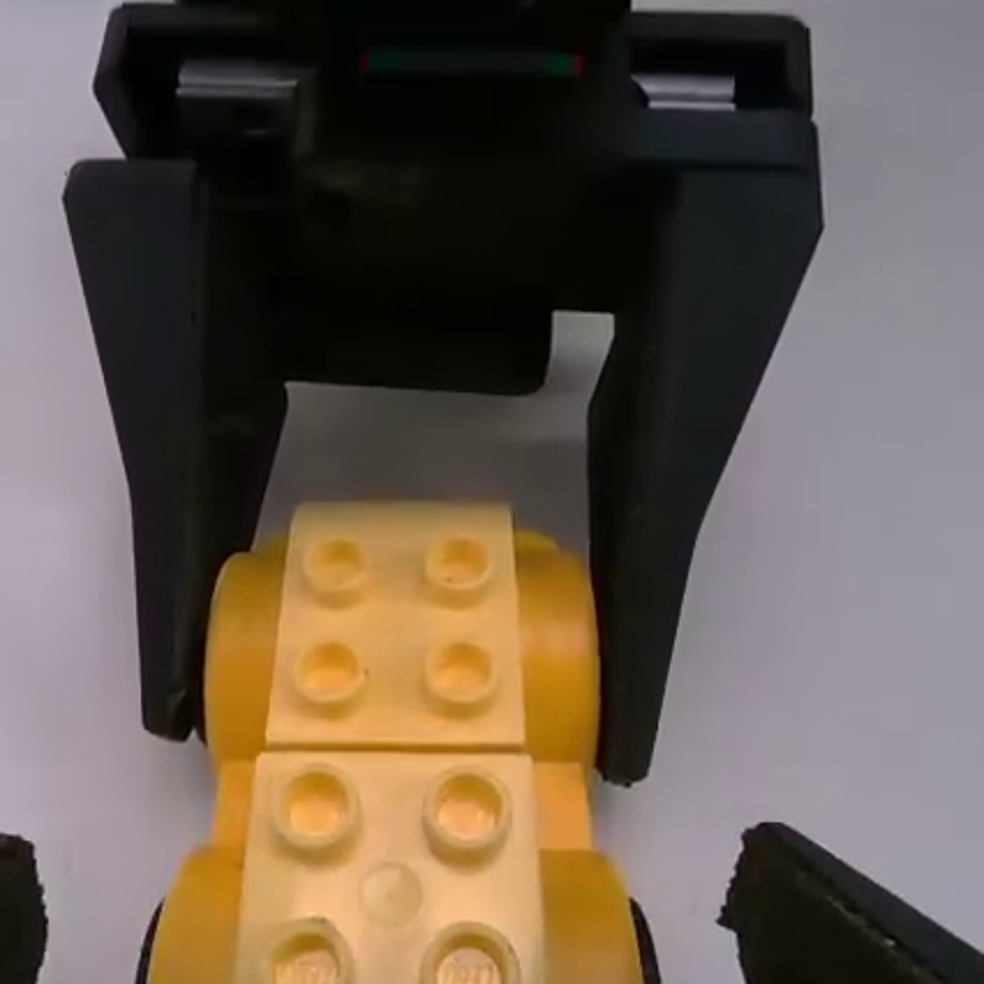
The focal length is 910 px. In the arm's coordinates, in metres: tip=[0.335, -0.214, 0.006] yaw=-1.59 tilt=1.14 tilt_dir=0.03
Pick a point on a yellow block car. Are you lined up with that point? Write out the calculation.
Yellow block car: at (386, 890)
Where the gripper would land, going straight down: (388, 886)
Error right in the picture: about 0.000 m
Error up in the picture: about 0.000 m
Picture right, in the arm's axes = (cos(yaw), sin(yaw)) = (cos(-1.59), sin(-1.59)) = (-0.019, -1.000)
Picture up, in the arm's axes = (-sin(yaw), cos(yaw)) = (1.000, -0.019)
Move = error right * picture right + error up * picture up = 0.000 * (-0.019, -1.000) + 0.000 * (1.000, -0.019) = (0.000, 0.000) m
Target = tip + move = (0.335, -0.214) + (0.000, 0.000) = (0.335, -0.214) m
Distance to move = sqrt(0.000^2 + 0.000^2) = 0.000 m
Lined up (within 0.02 m)? 0.000 < 0.02, so yes
